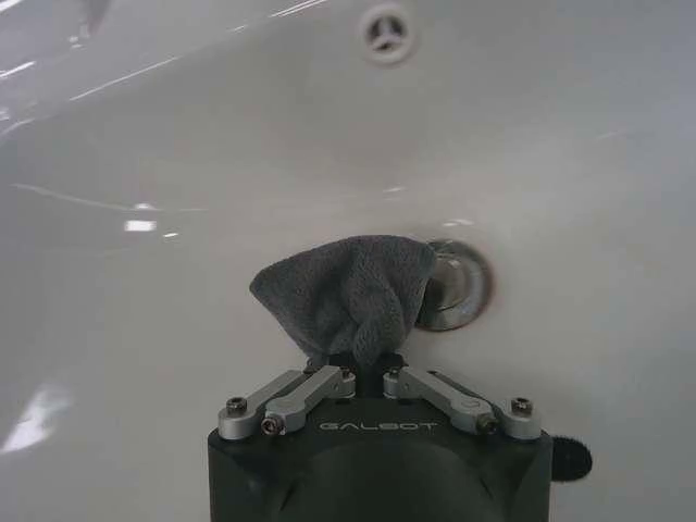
- What's the distance from my viewpoint to point <396, 191>? A rough figure will do.
- 0.25m
- how far away is point <583, 240> from the camera in this shot
A rough figure will do.
- 0.22m
- How far are point <583, 240> and point <385, 85> from each other? A rough figure will do.
- 0.13m
- Find the depth of point <306, 77>. A rough figure will do.
- 0.22m
- Distance of point <638, 88> from the lens? A rough figure will do.
- 0.20m
- Distance of point <401, 121> from the lens? A rough figure will do.
- 0.23m
- Between point <401, 121> and point <638, 88>, how far is it? A rough figure will do.
- 0.11m
